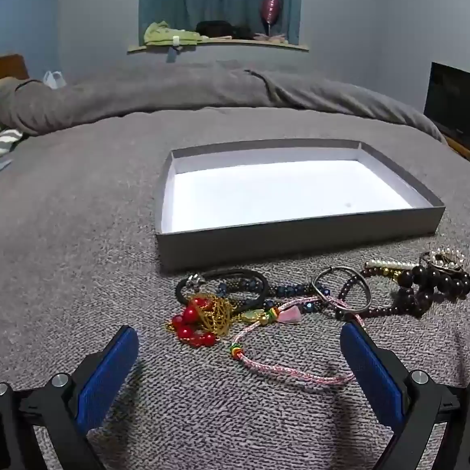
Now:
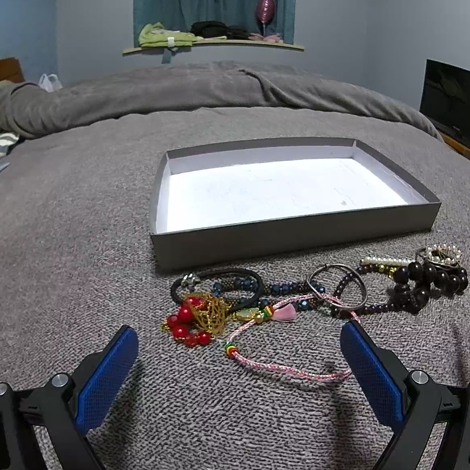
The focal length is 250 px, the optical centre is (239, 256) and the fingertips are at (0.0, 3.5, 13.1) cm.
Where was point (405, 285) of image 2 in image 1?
[409, 288]
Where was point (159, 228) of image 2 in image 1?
[164, 227]
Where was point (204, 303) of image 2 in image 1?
[209, 303]
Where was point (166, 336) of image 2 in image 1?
[170, 336]
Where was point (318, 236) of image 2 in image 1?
[324, 238]
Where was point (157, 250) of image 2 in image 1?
[161, 250]
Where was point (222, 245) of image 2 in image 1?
[226, 245]
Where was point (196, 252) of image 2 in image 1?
[201, 252]
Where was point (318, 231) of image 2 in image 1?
[324, 233]
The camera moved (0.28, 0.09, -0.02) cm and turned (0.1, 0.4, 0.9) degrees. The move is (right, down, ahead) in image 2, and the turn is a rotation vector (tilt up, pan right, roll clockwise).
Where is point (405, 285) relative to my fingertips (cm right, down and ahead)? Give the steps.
Match in image 1: (409, 288)
Lens distortion: too large to triangulate
Depth by eye ≈ 15.0 cm
Right of the camera ≈ 11.9 cm
Down from the camera ≈ 2.1 cm
Offset = (right, down, depth) - fingertips = (11.9, 2.1, 15.0) - (0.0, 3.5, 13.1) = (11.9, -1.4, 1.9) cm
Is that point where the fingertips would close? no
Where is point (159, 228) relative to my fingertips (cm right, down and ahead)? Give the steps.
Match in image 1: (164, 227)
Lens distortion: small
Corrected for the turn = (164, 227) rotated by (-0.1, -0.4, -0.9) degrees = (162, 229)
Parallax in x = 162 - 159 = 3 px, too small to triangulate
Depth by eye ≈ 19.7 cm
Right of the camera ≈ -6.6 cm
Down from the camera ≈ -2.3 cm
Offset = (right, down, depth) - fingertips = (-6.6, -2.3, 19.7) - (0.0, 3.5, 13.1) = (-6.6, -5.8, 6.6) cm
Is that point where the fingertips would close? no
